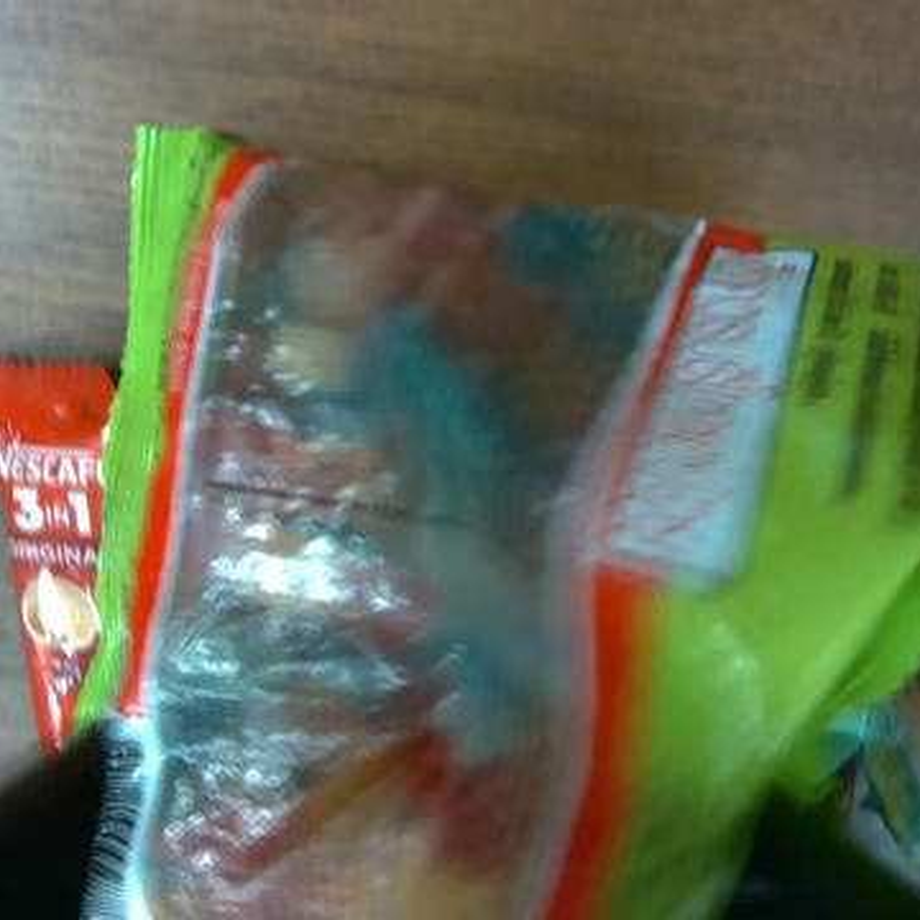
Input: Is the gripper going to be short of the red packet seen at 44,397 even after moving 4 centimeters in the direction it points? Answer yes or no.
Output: yes
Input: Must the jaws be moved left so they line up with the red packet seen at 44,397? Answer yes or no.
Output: yes
